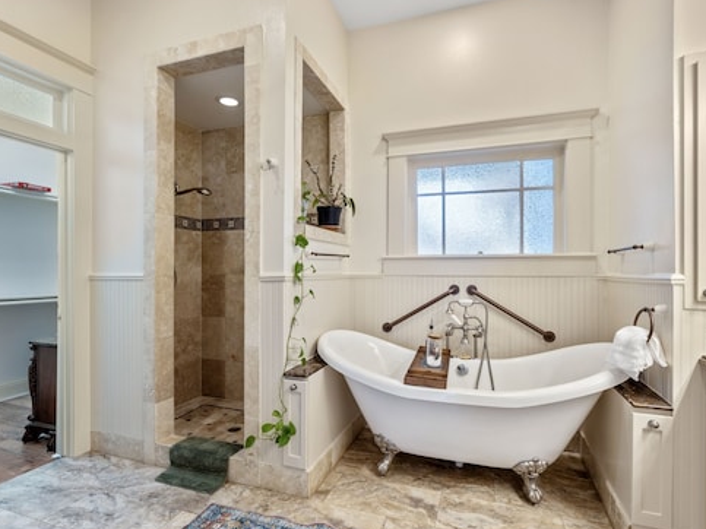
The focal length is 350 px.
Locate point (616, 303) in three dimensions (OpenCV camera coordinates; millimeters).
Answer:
(1544, 230, 1999)

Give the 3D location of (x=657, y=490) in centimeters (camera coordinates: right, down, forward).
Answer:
(126, 94, 138)

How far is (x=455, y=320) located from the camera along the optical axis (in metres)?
2.33

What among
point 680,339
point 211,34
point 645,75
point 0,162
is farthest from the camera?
point 0,162

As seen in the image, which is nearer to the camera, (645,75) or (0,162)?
(645,75)

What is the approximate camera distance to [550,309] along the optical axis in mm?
2297

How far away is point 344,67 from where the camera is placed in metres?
2.76

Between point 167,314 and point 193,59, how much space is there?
158 centimetres

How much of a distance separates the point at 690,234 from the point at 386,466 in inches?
73.2

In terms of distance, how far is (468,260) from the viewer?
2480 mm

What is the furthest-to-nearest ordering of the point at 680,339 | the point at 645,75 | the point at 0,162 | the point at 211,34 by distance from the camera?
1. the point at 0,162
2. the point at 211,34
3. the point at 645,75
4. the point at 680,339

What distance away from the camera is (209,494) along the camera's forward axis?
74.0 inches

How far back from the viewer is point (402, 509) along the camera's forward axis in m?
1.74

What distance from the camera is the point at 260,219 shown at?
1.99m

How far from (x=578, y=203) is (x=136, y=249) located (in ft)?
9.45

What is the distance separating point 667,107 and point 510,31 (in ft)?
4.38

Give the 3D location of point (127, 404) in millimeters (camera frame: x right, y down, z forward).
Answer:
(-1436, 899, 2285)

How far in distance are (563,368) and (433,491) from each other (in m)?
1.04

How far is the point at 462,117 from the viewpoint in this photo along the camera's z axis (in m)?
2.51

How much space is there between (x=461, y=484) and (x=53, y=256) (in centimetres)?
434

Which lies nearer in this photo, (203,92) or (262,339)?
(262,339)

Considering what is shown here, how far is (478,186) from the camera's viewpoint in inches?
102

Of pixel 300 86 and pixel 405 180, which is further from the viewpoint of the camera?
pixel 405 180
